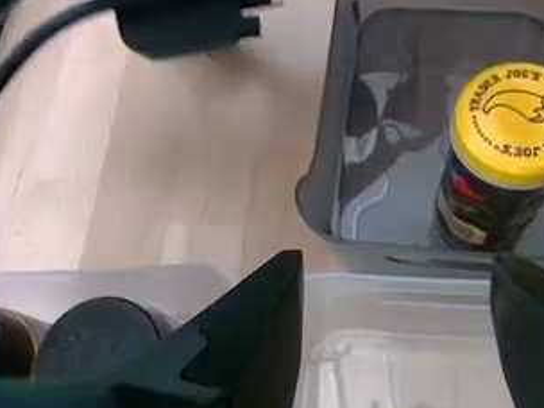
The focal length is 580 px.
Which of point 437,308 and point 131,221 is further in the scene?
point 131,221

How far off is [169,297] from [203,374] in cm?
27.0

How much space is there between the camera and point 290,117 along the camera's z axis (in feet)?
1.16

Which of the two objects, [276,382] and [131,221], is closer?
[276,382]

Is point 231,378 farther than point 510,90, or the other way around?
point 510,90

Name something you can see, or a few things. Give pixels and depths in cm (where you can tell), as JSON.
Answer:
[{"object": "clear tray", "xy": [405, 391]}, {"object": "yellow-capped jar", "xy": [516, 149], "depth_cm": 20.0}]

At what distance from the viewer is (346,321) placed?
30.2 centimetres

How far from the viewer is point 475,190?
224 mm

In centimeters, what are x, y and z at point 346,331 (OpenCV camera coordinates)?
(3.9, 6.6, 30.0)

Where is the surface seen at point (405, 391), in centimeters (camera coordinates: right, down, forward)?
(6.6, 9.2, 28.4)

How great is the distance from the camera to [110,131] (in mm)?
375

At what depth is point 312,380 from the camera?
0.966 ft

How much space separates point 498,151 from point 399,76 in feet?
0.52

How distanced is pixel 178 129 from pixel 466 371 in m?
0.22

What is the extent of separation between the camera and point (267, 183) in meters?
0.34

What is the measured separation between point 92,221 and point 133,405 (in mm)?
328

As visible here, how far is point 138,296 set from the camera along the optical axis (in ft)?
1.08

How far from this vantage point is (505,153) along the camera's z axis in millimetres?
201
